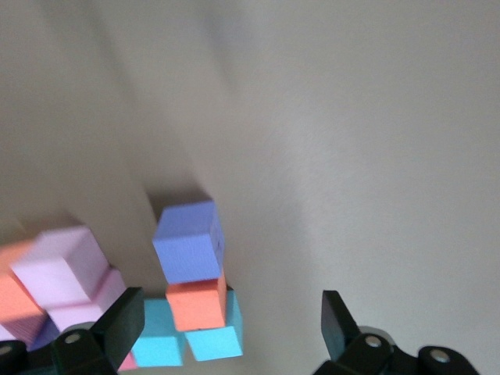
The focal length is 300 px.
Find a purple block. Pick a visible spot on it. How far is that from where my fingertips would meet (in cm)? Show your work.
Where the fingertips would meet: pixel (233, 305), depth ≈ 16.4 cm
Purple block: pixel (188, 241), depth ≈ 30.2 cm
Ahead = object depth - fingertip depth = 30.2 - 16.4 = 13.8 cm
Right of the fingertips ≈ -5.3 cm
Down from the fingertips ≈ -1.2 cm
Distance = √(ahead² + right² + down²) = √(13.8² + (-5.3)² + (-1.2)²) = 14.8 cm
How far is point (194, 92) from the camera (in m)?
0.29
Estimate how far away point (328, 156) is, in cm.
32.9
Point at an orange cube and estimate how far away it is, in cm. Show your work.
Position in the image: (18, 304)
Opposite edges: (10, 244), (22, 318)
Apparent span = √((22 - 10)² + (318 - 244)²) = 75 px
True span ≈ 9.2 cm
Distance from the camera = focal length × true span / apparent span = 300 × 9.2 / 75 = 36.8 cm
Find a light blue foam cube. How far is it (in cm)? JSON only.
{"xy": [217, 343], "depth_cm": 38.7}
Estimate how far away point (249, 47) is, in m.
0.28
